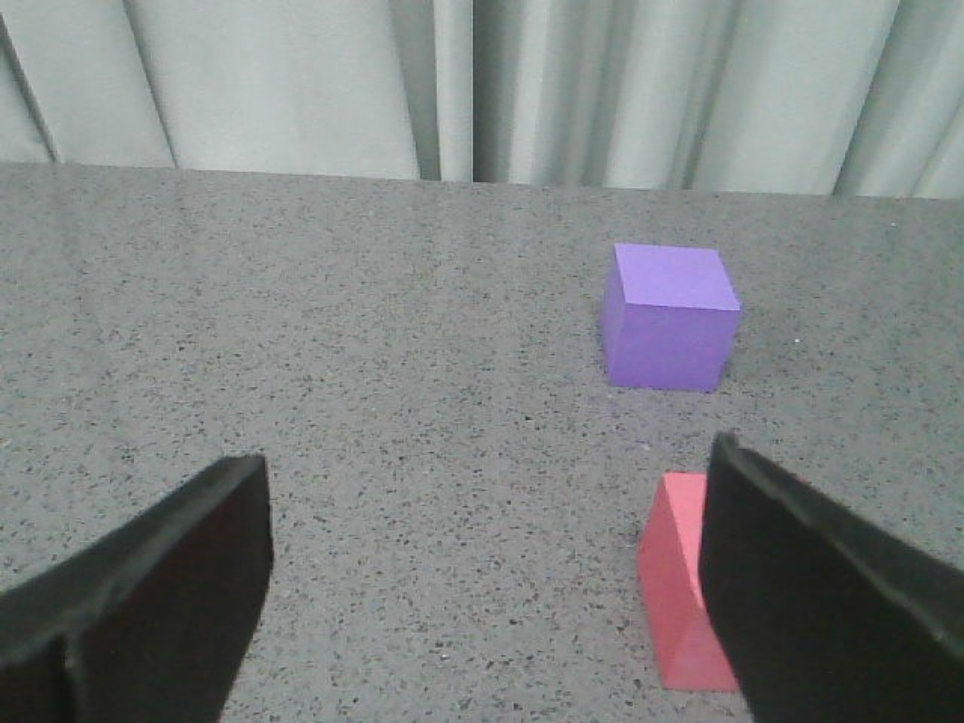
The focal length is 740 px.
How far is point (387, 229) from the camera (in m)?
0.55
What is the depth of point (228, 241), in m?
0.52
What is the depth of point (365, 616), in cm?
30.6
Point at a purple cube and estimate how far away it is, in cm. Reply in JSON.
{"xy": [671, 308], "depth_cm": 38.9}
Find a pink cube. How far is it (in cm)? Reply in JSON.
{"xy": [690, 658], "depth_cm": 27.5}
